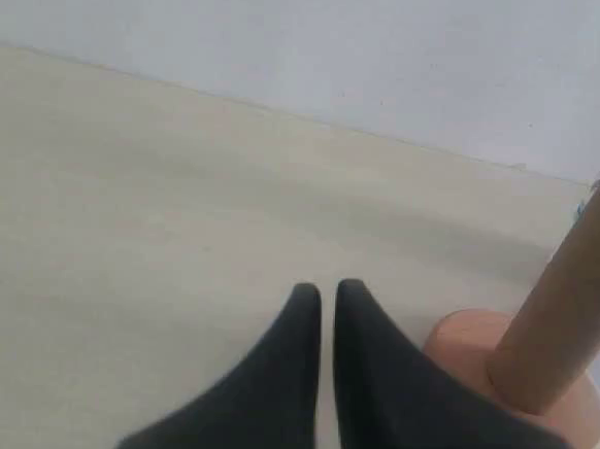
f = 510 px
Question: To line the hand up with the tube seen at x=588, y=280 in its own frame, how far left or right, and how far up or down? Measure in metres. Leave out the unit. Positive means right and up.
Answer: (0.132, -0.056)

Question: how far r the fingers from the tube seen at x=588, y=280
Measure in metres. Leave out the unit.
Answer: 0.195

